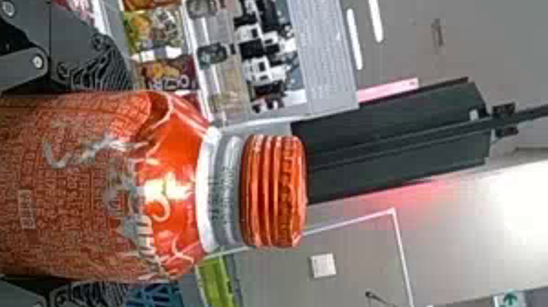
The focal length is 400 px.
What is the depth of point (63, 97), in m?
0.144
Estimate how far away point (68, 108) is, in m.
0.140
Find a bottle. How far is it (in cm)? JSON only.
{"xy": [105, 189], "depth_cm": 12.7}
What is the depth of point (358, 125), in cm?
147.3
